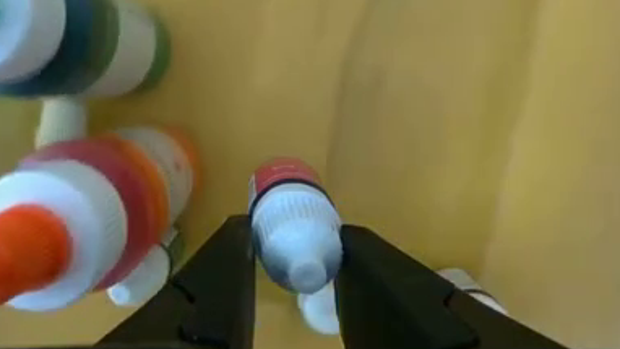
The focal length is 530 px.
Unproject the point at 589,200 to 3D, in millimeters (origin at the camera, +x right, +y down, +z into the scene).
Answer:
(99, 9, 199)

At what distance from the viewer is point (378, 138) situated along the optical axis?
0.627 ft

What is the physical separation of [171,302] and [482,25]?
15.8 centimetres

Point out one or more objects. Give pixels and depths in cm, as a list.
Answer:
- tiny white-capped food coloring bottle [294, 228]: 9.7 cm

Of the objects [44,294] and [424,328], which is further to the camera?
[44,294]

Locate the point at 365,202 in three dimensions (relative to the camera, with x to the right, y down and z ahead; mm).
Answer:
(20, 10, 194)

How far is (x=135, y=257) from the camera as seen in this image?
114mm

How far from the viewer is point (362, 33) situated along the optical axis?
185 mm

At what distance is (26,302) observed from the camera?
91mm

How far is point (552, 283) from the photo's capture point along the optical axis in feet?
0.664

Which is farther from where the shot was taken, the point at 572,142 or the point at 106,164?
the point at 572,142

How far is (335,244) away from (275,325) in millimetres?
112

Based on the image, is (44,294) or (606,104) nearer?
(44,294)

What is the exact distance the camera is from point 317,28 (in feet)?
0.604

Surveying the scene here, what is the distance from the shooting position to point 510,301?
203 millimetres

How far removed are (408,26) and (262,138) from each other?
0.064 m

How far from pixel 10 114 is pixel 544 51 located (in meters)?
0.188

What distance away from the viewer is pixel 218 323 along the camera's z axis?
6.4cm
